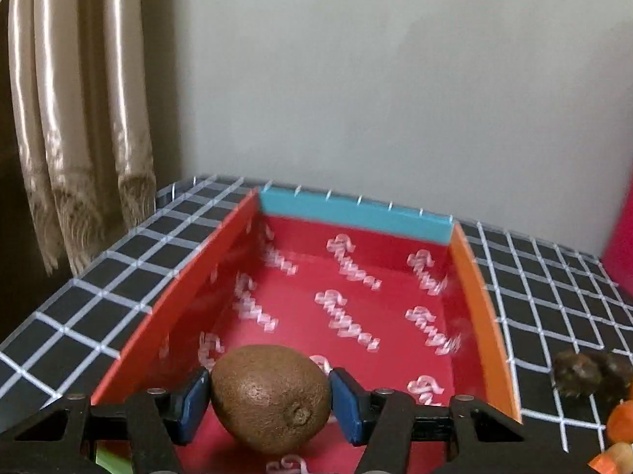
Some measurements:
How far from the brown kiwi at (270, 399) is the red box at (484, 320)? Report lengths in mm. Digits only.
130
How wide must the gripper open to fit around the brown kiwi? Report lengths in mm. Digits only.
42
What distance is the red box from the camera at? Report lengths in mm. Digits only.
173
